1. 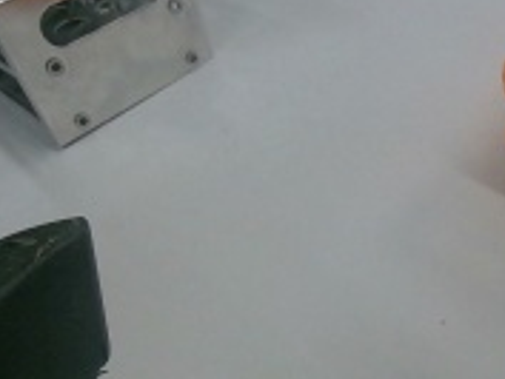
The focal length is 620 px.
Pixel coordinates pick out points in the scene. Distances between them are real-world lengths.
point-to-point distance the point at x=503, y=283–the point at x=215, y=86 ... 20.0 cm
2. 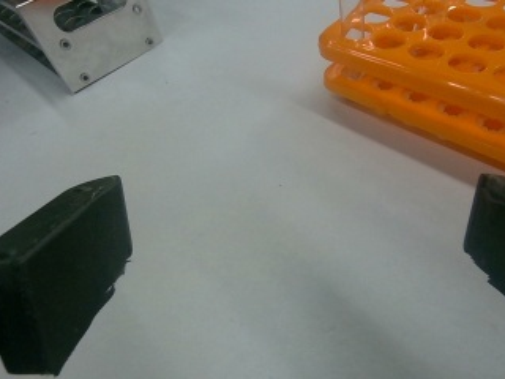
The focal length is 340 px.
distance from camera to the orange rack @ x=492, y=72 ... 16.0 cm
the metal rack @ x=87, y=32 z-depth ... 29.3 cm
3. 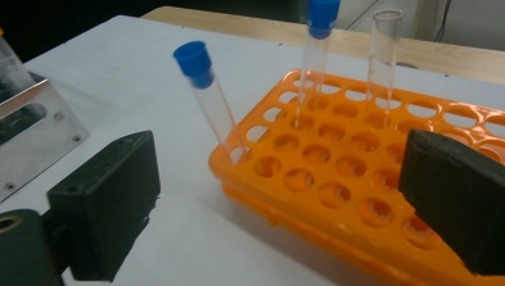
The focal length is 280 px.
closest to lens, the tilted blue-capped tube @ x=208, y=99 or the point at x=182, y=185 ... the tilted blue-capped tube @ x=208, y=99
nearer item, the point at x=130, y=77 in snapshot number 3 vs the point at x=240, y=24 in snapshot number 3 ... the point at x=130, y=77 in snapshot number 3
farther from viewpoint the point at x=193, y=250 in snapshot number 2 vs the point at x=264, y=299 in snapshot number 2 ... the point at x=193, y=250 in snapshot number 2
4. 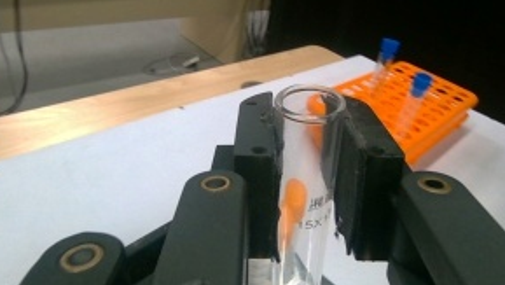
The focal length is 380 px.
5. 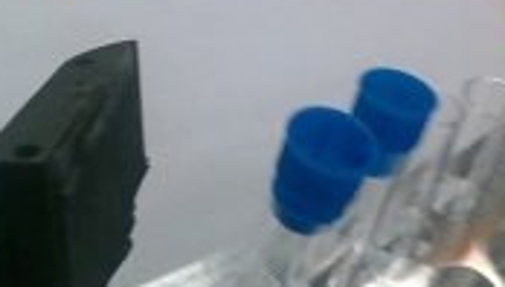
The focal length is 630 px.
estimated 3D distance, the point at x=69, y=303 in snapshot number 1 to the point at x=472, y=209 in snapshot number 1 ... 18.6 cm
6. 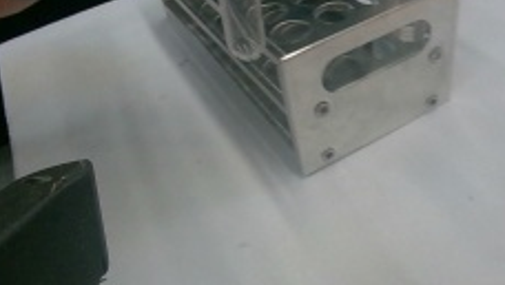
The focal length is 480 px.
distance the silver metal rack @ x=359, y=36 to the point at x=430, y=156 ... 7.7 cm
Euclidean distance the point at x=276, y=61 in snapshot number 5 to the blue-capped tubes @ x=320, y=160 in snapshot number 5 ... 23.1 cm
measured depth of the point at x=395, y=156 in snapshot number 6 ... 25.4 cm
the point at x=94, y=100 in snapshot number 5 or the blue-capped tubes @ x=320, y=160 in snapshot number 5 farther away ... the blue-capped tubes @ x=320, y=160 in snapshot number 5
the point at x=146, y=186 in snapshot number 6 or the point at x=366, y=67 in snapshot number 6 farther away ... the point at x=146, y=186 in snapshot number 6
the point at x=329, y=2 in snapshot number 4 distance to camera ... 145.2 cm
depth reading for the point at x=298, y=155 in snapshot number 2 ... 21.6 cm
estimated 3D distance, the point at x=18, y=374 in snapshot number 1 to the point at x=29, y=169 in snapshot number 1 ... 27.3 cm
